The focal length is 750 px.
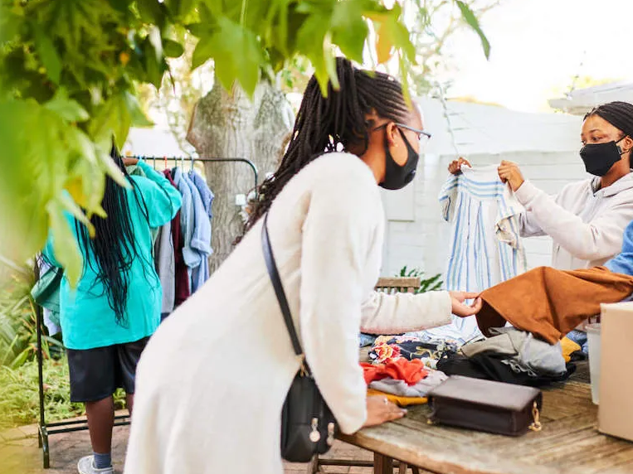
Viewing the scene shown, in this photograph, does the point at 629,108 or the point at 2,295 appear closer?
the point at 2,295

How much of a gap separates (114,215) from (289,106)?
3.65m

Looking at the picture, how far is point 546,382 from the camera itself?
2.13 metres

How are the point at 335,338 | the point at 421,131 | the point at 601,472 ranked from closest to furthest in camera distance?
1. the point at 601,472
2. the point at 335,338
3. the point at 421,131

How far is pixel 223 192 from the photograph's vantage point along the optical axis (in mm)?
6780

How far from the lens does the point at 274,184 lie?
2138 mm

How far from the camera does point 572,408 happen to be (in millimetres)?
1874

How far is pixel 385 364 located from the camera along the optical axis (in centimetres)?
214

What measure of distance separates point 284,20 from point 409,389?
3.88ft

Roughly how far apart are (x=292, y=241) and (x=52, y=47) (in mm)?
907

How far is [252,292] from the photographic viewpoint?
5.87ft

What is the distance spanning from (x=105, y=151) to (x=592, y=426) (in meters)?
1.27

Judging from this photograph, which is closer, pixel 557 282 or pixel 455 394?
pixel 455 394

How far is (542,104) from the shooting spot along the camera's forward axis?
912 inches

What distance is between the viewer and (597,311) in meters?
2.13

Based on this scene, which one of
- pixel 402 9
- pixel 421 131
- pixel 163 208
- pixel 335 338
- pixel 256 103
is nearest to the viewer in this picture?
pixel 402 9

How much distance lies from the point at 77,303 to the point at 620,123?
275cm

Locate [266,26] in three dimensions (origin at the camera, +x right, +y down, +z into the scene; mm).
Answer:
(-73, -319, 1156)

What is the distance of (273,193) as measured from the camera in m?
2.17

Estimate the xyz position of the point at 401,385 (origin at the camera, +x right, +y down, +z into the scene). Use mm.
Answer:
(233, 404, 2013)

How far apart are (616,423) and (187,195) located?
3676mm

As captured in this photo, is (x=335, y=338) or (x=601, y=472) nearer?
(x=601, y=472)

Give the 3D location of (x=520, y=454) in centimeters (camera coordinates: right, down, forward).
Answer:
(43, 46, 155)
